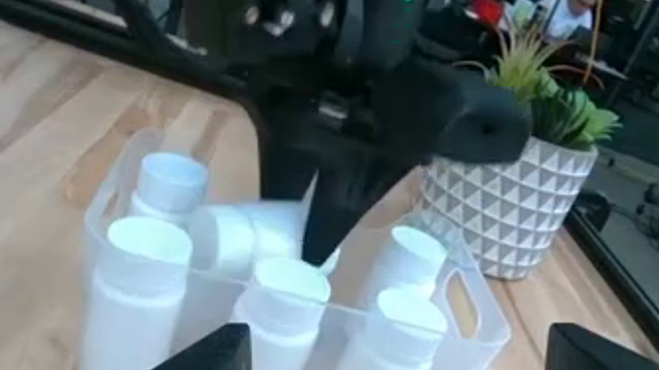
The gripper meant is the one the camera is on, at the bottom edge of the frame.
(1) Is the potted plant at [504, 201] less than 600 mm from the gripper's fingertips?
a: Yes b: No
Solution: a: Yes
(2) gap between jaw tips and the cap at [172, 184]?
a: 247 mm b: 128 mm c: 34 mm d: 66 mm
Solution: a: 247 mm
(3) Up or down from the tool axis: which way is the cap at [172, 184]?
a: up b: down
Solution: b: down
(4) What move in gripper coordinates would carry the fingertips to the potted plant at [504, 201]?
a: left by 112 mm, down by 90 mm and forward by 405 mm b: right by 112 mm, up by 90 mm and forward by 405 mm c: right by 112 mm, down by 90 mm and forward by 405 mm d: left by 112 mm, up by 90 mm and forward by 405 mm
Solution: c: right by 112 mm, down by 90 mm and forward by 405 mm
